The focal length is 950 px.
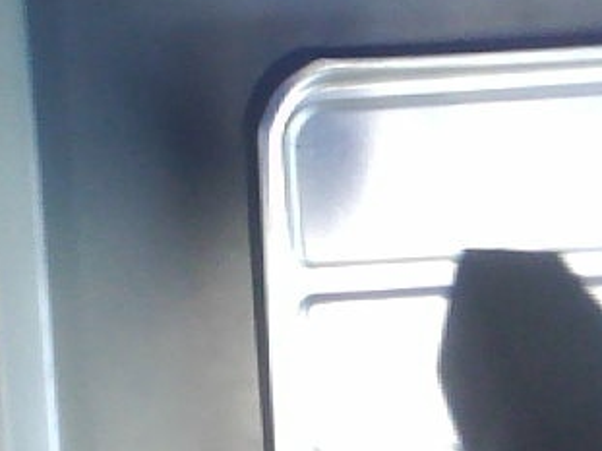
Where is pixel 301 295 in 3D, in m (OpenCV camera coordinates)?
(0.000, 0.014, 0.198)

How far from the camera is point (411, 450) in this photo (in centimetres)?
20.7

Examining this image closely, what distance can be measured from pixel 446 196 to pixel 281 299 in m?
0.039

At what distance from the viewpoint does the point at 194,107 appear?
0.197m

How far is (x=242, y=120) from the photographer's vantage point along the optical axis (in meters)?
0.198

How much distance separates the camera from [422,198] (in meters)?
0.198

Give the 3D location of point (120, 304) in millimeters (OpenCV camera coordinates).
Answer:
(-38, 17, 202)

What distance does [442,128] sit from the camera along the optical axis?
0.197 meters

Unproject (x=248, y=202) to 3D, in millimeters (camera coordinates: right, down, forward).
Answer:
(-11, -5, 200)

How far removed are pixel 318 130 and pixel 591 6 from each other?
0.199ft

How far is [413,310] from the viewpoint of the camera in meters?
0.203

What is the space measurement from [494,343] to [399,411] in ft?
0.334

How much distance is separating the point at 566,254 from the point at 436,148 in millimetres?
34

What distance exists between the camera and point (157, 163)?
0.198 m

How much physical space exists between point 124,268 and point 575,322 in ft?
0.377

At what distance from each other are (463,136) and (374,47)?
0.025 metres

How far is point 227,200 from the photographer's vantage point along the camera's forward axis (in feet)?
0.661

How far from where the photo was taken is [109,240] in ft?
0.657
